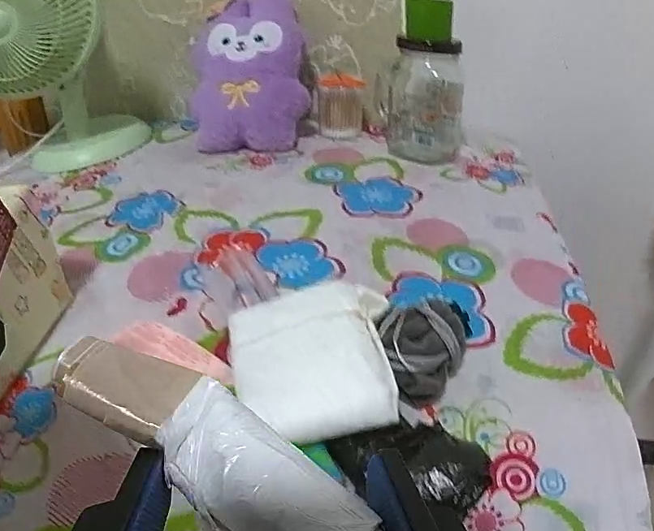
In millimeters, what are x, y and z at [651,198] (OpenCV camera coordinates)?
(509, -122, 663)

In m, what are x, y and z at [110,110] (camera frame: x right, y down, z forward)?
(-0.330, -0.253, 0.708)

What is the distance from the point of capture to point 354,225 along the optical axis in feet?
1.40

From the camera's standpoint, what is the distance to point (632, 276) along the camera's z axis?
0.74 m

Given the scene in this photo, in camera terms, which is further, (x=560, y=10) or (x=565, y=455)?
(x=560, y=10)

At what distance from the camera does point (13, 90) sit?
1.569 feet

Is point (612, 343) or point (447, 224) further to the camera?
point (612, 343)

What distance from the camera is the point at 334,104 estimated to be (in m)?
0.59

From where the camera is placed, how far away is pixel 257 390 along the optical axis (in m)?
0.22

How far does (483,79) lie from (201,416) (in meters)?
0.64

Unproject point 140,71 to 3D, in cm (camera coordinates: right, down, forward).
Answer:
(-26.4, -29.7, 66.9)

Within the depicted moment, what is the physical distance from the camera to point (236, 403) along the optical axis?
4.55 inches

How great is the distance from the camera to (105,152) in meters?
0.58

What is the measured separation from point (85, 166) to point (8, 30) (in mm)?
205

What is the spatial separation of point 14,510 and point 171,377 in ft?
0.54

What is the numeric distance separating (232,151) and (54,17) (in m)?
0.26

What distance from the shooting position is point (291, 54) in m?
0.56

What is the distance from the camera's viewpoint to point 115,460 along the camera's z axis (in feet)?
0.74

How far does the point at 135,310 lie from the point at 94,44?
354 millimetres

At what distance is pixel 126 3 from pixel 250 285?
21.57 inches

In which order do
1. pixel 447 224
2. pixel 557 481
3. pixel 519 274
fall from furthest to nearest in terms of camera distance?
1. pixel 447 224
2. pixel 519 274
3. pixel 557 481

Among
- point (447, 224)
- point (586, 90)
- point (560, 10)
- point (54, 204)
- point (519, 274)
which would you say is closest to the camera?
point (519, 274)

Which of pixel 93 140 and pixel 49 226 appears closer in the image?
pixel 49 226
